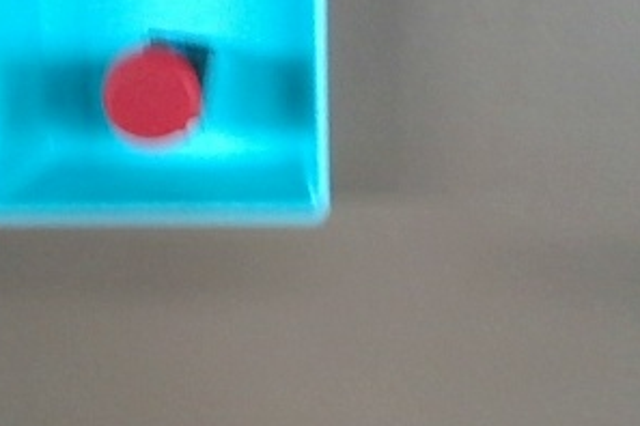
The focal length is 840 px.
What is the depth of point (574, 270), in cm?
40.7
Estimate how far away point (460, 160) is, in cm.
40.0
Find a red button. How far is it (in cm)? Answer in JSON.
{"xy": [149, 91], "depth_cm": 32.2}
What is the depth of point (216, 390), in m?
0.434
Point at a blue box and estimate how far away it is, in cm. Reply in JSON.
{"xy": [274, 76], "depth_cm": 39.8}
